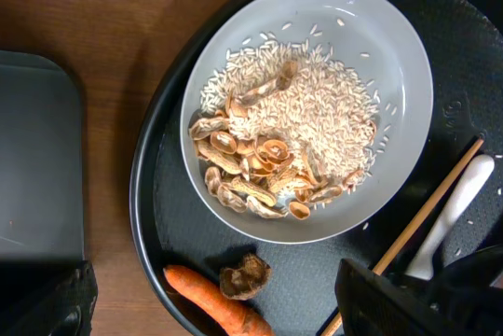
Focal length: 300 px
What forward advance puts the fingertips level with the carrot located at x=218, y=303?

approximately 10.2 centimeters

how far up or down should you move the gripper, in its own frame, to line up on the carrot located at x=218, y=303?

13.4 centimeters down

